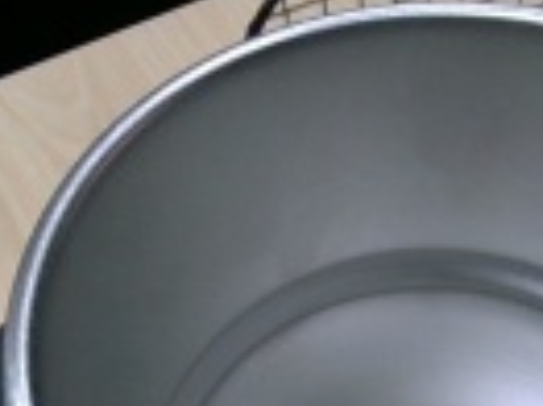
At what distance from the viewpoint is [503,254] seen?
10.2cm

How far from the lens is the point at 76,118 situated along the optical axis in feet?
1.672

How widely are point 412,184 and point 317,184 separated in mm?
11

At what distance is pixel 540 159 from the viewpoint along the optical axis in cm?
9.4

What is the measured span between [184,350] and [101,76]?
45.6cm

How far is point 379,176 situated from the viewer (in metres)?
0.097

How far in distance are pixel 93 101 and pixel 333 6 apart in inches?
6.05

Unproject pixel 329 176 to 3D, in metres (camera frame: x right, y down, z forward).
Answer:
(0.006, -0.003, 0.095)

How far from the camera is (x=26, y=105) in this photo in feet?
1.721

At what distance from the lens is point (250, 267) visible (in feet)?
0.317

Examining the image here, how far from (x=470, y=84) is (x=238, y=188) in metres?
0.026

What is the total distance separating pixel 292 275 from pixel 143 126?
0.027 metres

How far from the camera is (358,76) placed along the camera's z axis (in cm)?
9.1

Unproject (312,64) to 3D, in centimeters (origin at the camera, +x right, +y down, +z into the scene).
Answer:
(0.4, -1.3, 8.9)

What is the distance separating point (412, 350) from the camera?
0.111m

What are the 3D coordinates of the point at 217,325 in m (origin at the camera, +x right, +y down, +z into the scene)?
(-0.006, 0.013, 0.097)

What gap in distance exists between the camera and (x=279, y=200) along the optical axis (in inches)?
3.72

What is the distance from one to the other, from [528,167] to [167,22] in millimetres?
489
